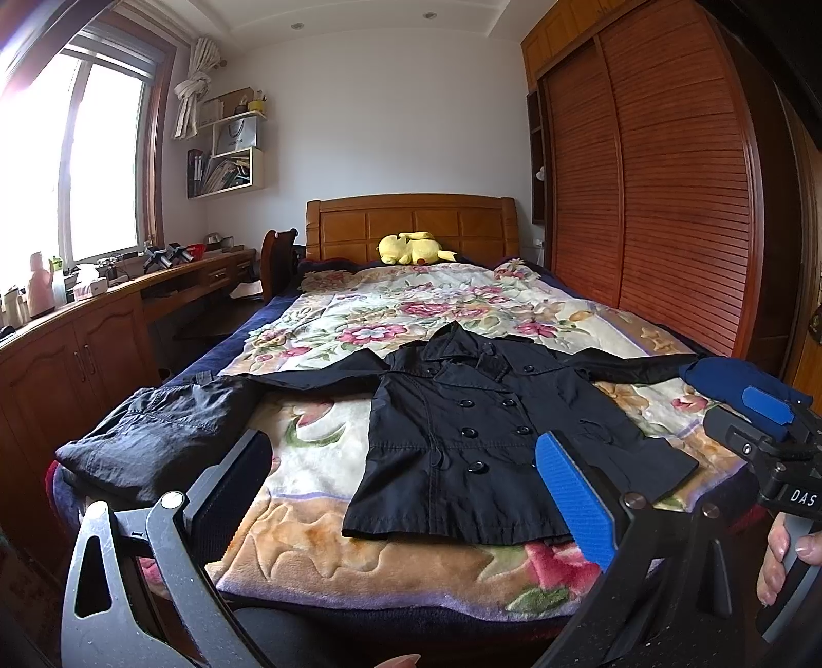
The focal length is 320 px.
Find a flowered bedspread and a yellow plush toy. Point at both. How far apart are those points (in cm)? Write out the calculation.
Flowered bedspread: at (289, 551), depth ≈ 25.4 cm
Yellow plush toy: at (409, 246), depth ≈ 176.2 cm
Offset across the image ≈ 79.2 cm
Depth offset = 176.2 - 25.4 = 150.8 cm
Total distance = √(offset across the image² + depth offset²) = √(79.2² + 150.8²) = 170.3 cm
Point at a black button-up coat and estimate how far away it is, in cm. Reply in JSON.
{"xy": [463, 404], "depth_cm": 53.6}
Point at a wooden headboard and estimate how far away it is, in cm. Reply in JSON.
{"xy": [475, 226], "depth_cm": 190.0}
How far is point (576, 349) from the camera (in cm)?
74.7
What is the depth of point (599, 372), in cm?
59.3
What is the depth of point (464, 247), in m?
1.920
